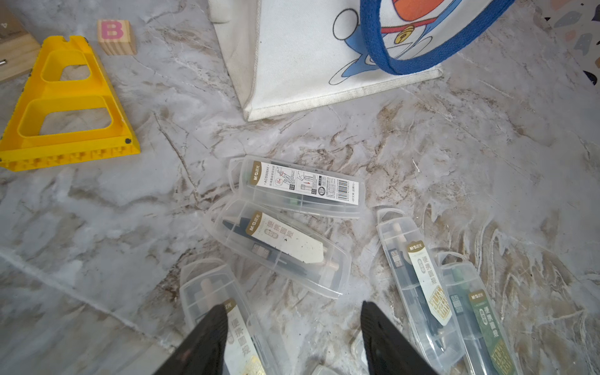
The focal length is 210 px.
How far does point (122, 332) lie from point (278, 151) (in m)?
0.198

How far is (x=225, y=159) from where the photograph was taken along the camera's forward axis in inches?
8.72

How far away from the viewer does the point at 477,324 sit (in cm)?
20.2

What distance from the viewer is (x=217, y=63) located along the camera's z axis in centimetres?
25.5

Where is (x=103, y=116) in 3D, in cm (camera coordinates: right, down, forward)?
(-19.1, -7.3, 20.9)

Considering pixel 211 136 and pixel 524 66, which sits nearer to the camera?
pixel 211 136

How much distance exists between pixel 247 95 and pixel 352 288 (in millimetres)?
215

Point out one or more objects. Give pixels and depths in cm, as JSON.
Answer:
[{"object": "wooden letter block", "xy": [115, 35], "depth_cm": 22.3}]

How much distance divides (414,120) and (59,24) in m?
0.433

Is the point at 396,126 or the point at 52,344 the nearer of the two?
the point at 52,344

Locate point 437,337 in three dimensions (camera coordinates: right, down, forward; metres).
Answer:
(0.132, 0.125, 0.198)

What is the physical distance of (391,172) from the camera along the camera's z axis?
0.258 metres

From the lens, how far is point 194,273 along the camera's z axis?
184 millimetres

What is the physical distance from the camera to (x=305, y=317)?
19.1 cm

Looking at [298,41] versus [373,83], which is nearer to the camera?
[298,41]

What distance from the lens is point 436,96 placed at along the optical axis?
0.315 m

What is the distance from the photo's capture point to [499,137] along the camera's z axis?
0.315m

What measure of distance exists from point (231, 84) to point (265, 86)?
56mm
